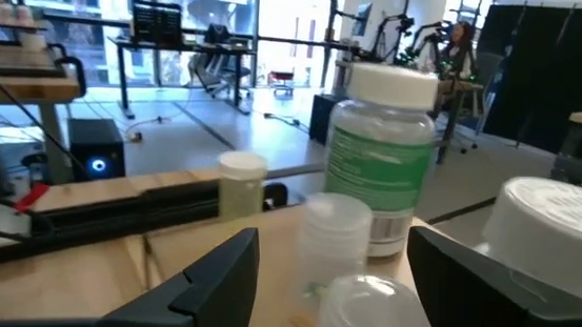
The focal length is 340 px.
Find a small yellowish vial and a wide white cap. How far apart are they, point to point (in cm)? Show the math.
Small yellowish vial: at (241, 181), depth: about 18.0 cm
Wide white cap: at (569, 247), depth: about 8.6 cm
Difference in the image plane: about 10.4 cm
Depth difference = 18.0 - 8.6 = 9.4 cm
Distance = sqrt(difference in the image plane^2 + depth difference^2) = sqrt(10.4^2 + 9.4^2) = 14.0 cm
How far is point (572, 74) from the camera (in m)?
3.409
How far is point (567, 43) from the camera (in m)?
3.422
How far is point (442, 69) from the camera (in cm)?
296.7
